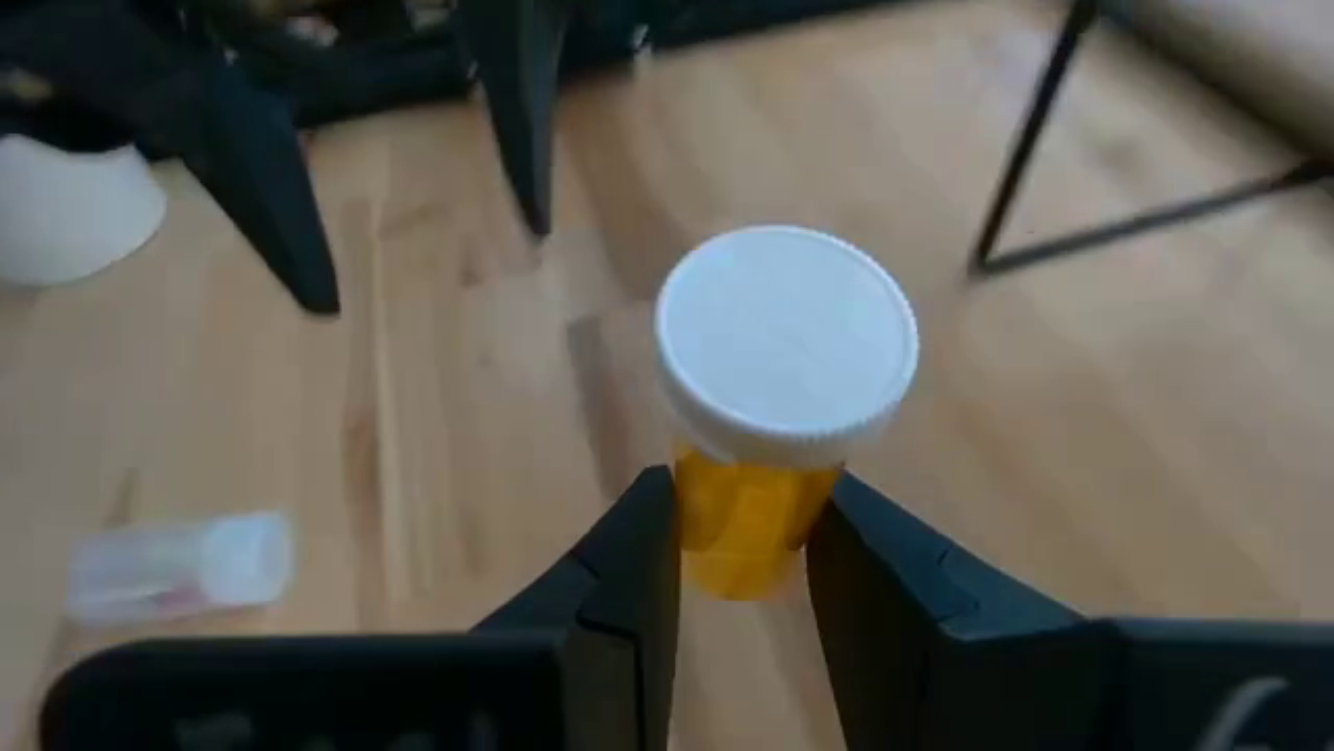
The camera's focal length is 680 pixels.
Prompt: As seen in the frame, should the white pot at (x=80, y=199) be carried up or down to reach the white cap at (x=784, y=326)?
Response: down

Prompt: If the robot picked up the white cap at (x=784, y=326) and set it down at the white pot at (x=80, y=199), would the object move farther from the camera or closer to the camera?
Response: farther

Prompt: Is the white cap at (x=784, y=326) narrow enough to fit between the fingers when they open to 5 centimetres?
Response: yes

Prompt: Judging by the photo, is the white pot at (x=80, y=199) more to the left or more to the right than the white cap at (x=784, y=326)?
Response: left

